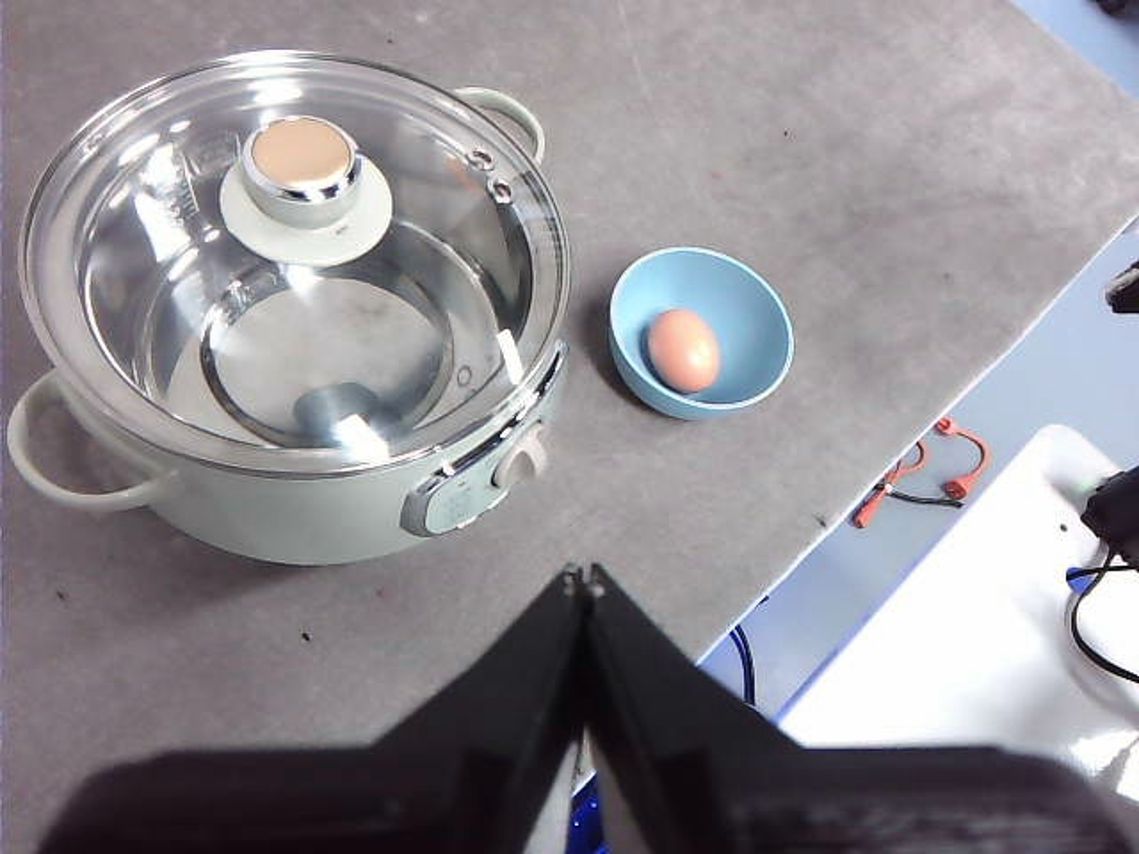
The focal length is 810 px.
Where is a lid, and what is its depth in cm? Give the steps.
Pixel: (294, 249)
Edge pixels: (22, 263), (566, 263)
Size in pixels = 566 - 22 = 544 px
Physical size ≈ 23.9 cm
Distance from the camera = focal length × physical size / size in pixels = 810 × 23.9 / 544 = 35.6 cm
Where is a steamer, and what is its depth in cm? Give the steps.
Pixel: (269, 500)
Edge pixels: (21, 290), (563, 325)
Size in pixels = √((563 - 21)² + (325 - 290)²) = 543 px
Physical size ≈ 23.0 cm
Distance from the camera = focal length × physical size / size in pixels = 810 × 23.0 / 543 = 34.3 cm
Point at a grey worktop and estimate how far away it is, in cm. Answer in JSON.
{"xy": [855, 214], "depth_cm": 64.1}
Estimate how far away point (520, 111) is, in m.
0.459
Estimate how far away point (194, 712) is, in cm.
40.3
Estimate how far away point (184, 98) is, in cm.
39.2
